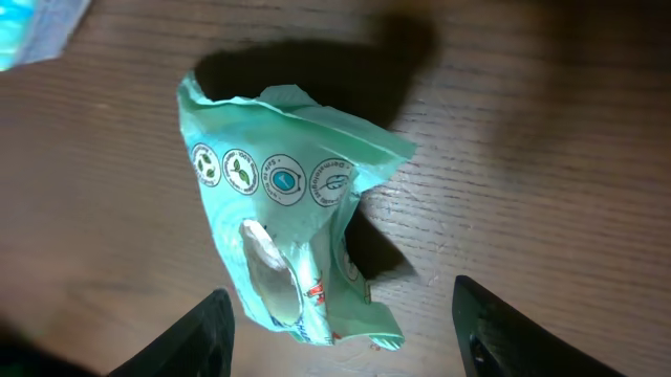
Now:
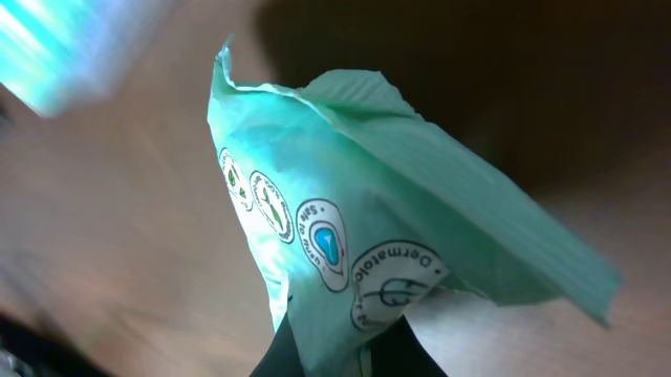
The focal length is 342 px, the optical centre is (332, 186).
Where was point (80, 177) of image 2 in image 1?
[21, 143]
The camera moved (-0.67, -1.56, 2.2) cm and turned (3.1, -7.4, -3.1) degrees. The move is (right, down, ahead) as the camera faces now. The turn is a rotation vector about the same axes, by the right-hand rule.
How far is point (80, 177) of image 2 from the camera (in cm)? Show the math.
Match in image 1: (21, 143)
Lens distortion: small
Corrected for the turn = (21, 143) rotated by (-3.1, 7.4, 3.1) degrees = (97, 151)
Shift in y = 151 - 177 = -26 px
Pixels from centre = 151 - 186 = -35 px
Depth = (focal length * move down - pixels from centre * move ahead) / shift = (342 * (-1.56) - (-35) * 2.2) / (-26) = (-533.52 - (-77)) / (-26) = -456.52 / (-26) = 17.6 cm
